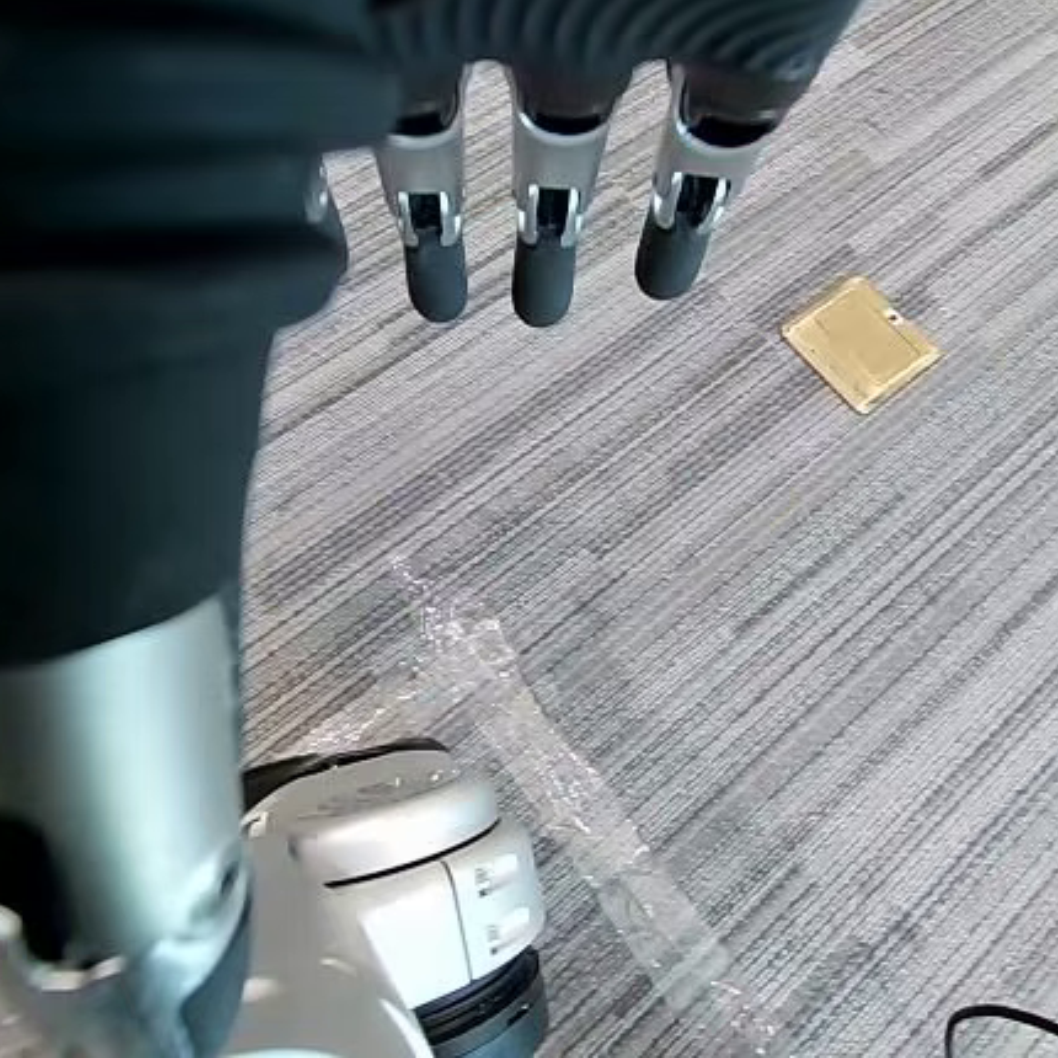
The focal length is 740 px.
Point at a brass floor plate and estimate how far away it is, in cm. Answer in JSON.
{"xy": [855, 343], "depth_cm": 77.4}
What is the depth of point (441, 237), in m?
0.167
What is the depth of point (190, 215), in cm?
6.3
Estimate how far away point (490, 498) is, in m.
0.698
